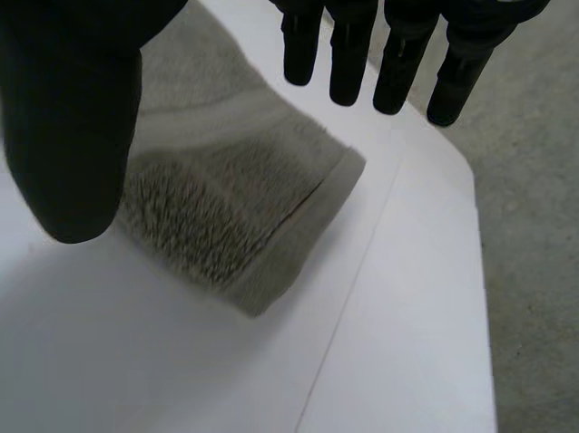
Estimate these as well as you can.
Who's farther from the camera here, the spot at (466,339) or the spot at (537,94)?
The spot at (537,94).
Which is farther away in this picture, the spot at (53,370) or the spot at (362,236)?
The spot at (362,236).
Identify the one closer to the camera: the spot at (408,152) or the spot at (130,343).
The spot at (130,343).
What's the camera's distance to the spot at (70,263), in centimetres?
13 cm.
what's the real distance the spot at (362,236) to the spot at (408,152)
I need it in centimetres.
21 cm.
